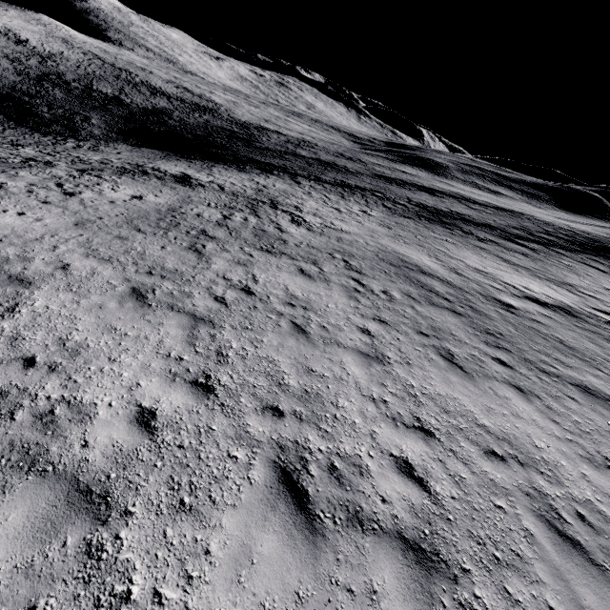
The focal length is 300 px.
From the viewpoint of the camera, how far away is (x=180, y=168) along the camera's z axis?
31844 millimetres

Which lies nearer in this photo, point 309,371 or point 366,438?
point 366,438

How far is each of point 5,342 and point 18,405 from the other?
1652 mm

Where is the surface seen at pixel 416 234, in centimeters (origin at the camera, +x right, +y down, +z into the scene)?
(858, -542, 2358)

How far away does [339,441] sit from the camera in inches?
199

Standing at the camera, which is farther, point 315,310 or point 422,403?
point 315,310

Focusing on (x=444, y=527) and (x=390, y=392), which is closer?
(x=444, y=527)

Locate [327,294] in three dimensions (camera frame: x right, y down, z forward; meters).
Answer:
(0.76, -0.37, 10.30)

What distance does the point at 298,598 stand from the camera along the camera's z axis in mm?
3188

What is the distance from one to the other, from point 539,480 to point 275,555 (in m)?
4.83

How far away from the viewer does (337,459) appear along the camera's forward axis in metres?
4.75

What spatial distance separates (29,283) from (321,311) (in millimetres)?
7133

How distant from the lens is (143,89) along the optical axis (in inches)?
2990

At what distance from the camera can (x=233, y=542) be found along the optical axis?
347 centimetres

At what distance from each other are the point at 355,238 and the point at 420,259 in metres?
3.97

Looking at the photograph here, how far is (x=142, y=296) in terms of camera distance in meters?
7.55

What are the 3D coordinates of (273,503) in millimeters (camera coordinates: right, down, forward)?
(-414, 2574, 3951)

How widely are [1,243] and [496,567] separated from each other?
1265 cm

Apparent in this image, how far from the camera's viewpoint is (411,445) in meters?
5.35

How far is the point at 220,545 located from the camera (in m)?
3.42

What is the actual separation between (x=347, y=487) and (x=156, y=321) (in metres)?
5.12

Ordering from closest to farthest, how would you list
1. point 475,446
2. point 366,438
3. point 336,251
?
point 366,438, point 475,446, point 336,251

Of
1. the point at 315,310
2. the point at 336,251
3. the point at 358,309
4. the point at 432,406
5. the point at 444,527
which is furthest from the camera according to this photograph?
the point at 336,251
